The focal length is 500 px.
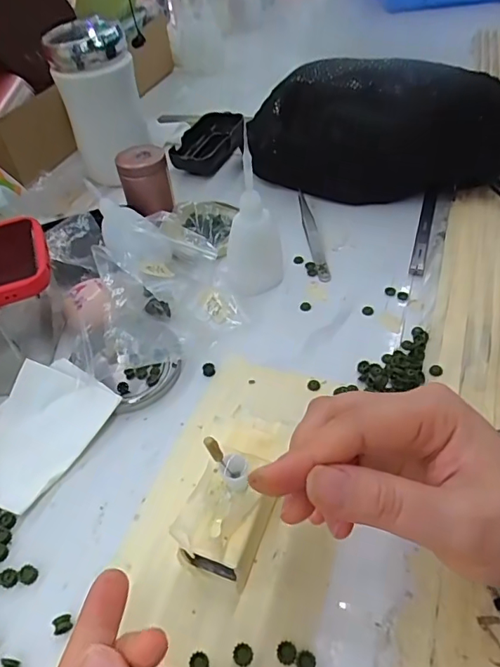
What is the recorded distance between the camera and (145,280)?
0.356m

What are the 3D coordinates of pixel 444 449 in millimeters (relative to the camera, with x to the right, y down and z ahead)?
(76, 45, 193)

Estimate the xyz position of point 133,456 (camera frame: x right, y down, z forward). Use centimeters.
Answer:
(-7.2, 7.6, 30.6)

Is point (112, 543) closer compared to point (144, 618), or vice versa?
point (144, 618)

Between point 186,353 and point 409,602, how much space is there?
0.663ft

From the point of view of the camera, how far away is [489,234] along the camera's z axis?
42.6cm

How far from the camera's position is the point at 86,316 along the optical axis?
0.365 meters

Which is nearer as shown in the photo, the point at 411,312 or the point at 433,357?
the point at 433,357

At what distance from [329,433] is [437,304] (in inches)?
8.76

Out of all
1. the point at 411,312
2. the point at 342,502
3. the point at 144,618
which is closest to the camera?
the point at 342,502

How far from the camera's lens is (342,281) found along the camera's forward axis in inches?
15.69

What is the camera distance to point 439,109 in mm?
438

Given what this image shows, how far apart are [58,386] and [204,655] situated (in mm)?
180

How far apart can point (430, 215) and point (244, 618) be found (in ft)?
1.175

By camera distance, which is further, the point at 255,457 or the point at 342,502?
the point at 255,457

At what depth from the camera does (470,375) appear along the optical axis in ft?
1.060

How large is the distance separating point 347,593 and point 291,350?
162 mm

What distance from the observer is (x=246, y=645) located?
0.745ft

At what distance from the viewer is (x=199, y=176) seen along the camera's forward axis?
540 mm

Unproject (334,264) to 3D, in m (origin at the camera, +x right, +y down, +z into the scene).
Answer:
(0.071, -0.058, 0.416)

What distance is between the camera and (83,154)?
52.0cm

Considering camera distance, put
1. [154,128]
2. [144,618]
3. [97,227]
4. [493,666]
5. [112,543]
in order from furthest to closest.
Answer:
[154,128] → [97,227] → [112,543] → [144,618] → [493,666]

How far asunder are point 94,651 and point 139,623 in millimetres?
66
